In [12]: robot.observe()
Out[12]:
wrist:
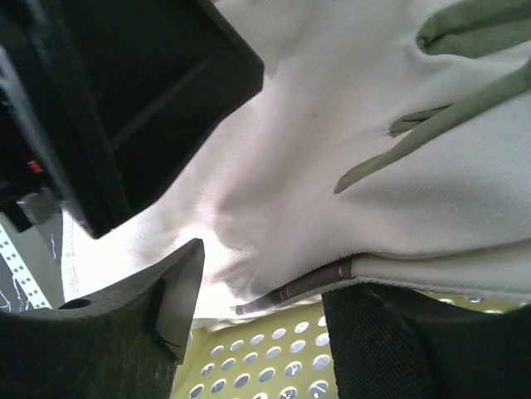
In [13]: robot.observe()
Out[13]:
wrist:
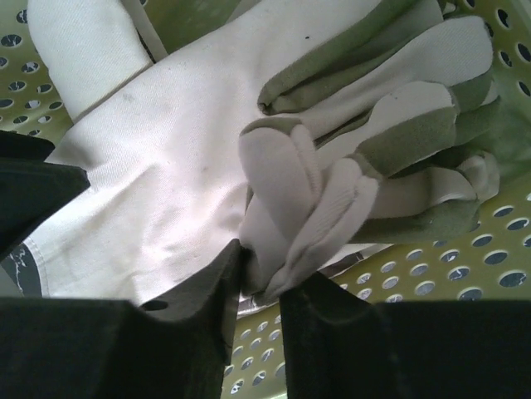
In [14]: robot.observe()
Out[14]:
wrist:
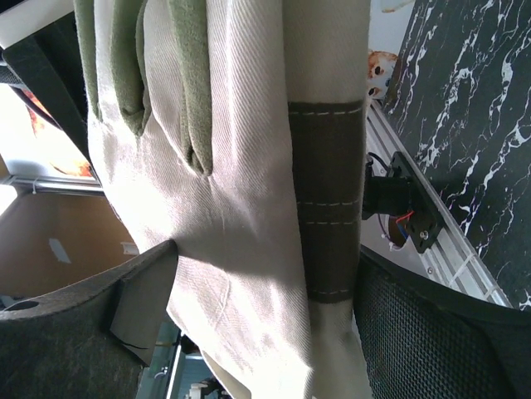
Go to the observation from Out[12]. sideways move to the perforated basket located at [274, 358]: 7 mm to the right
